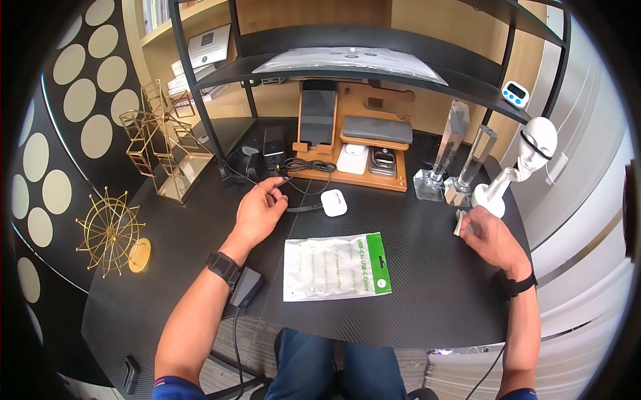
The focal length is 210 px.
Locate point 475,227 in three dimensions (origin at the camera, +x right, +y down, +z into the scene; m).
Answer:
(0.309, 0.035, 0.341)

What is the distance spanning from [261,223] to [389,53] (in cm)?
44.0

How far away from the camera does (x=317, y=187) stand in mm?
449

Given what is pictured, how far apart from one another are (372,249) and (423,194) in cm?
18.5

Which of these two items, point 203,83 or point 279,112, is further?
point 279,112

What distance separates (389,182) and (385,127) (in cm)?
12.4

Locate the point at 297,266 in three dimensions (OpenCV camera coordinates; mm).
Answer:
(-47, 91, 331)

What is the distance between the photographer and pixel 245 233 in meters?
0.320

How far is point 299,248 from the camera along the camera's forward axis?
35.2 centimetres

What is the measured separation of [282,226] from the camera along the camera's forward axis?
1.264 feet

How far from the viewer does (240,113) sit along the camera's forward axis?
0.651 m

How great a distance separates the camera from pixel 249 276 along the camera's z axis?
298 mm

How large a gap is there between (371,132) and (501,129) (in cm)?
55.7

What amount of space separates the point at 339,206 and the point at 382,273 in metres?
0.149

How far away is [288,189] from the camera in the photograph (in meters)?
0.435

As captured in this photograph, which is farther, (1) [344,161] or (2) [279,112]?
(2) [279,112]

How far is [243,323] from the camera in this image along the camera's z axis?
2.937ft

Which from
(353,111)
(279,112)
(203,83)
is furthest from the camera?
(279,112)

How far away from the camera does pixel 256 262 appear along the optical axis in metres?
0.346

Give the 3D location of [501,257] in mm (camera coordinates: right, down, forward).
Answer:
(300, 79, 247)

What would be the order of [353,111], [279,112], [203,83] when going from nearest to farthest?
[203,83] → [353,111] → [279,112]

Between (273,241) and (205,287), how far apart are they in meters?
0.155

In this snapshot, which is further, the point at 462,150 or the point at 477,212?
the point at 462,150
